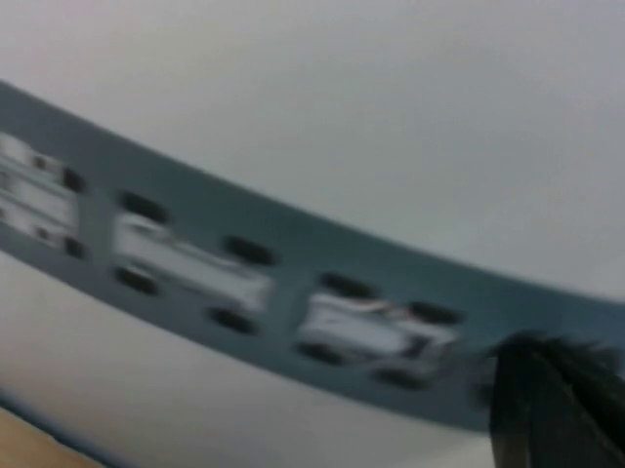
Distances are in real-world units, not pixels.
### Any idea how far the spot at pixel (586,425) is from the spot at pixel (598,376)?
roughly 18 millimeters

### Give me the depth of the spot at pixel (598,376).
Depth: 99 millimeters.

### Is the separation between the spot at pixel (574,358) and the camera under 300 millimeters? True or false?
true

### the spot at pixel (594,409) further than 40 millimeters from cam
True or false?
true

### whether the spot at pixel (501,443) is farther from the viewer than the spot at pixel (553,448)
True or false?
true

